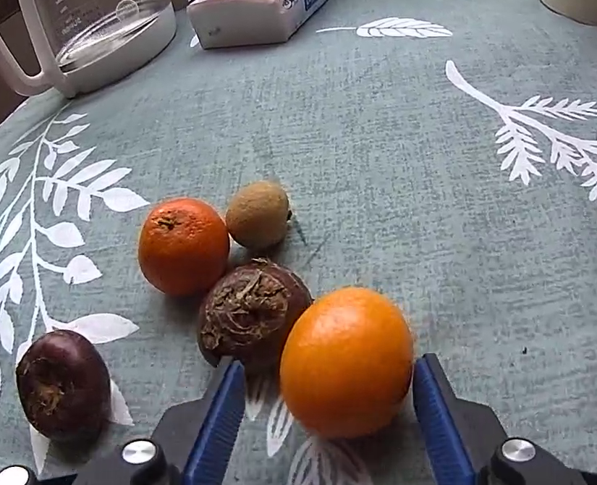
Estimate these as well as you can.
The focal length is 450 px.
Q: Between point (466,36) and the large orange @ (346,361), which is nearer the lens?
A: large orange @ (346,361)
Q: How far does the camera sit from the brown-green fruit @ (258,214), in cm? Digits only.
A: 17.6
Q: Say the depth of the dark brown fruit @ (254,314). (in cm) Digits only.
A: 14.1
